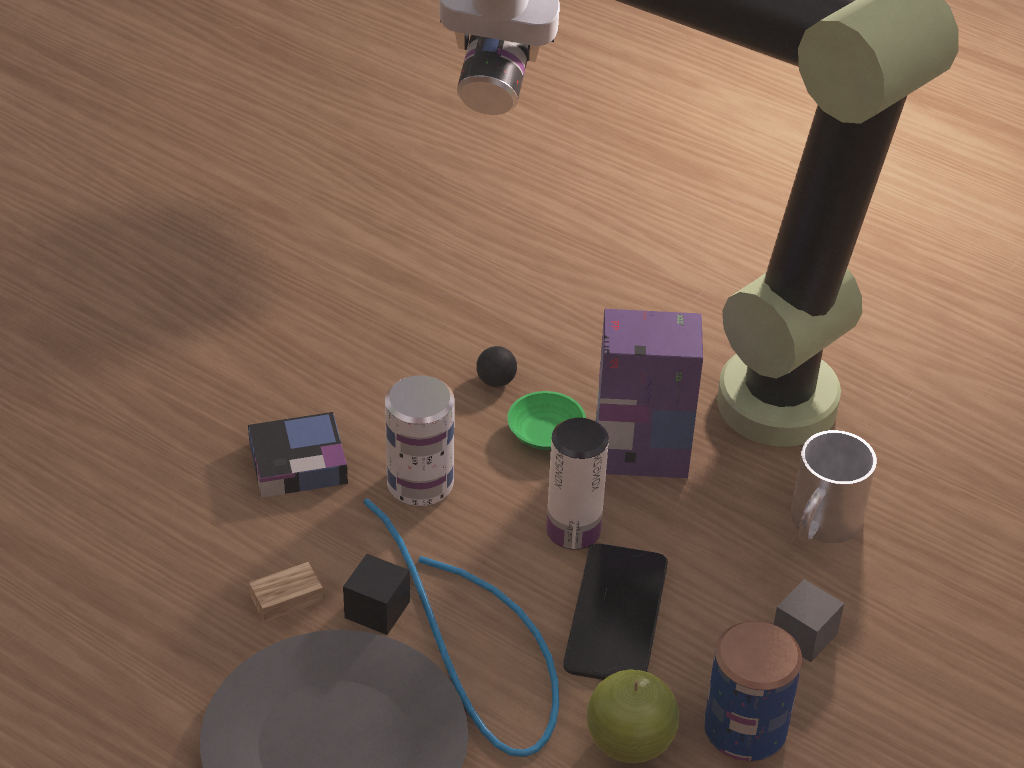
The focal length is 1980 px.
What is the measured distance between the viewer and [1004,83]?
2492 mm

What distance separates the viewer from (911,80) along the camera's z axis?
1.68 meters

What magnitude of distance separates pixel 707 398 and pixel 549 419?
170 mm

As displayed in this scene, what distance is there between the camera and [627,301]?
7.126 feet

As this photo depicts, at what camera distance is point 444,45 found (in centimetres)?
252.0

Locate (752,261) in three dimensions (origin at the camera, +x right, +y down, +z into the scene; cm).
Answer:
(27.1, -13.8, 222.7)

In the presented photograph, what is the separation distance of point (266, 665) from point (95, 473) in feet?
1.03

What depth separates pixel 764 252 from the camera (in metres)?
2.24

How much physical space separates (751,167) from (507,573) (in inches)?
27.70

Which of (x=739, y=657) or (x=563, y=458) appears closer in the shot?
(x=739, y=657)

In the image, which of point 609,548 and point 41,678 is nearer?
point 41,678

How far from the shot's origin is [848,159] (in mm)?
1764

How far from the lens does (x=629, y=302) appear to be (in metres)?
2.17

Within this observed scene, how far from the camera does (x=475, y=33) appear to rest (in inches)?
81.38

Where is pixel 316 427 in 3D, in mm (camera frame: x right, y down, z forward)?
(-195, 43, 1979)

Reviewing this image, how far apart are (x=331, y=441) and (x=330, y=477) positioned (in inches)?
1.52

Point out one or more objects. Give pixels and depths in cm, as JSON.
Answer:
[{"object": "can", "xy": [752, 690], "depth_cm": 166.1}, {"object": "cube", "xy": [810, 618], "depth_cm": 179.6}]

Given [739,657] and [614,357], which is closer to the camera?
[739,657]
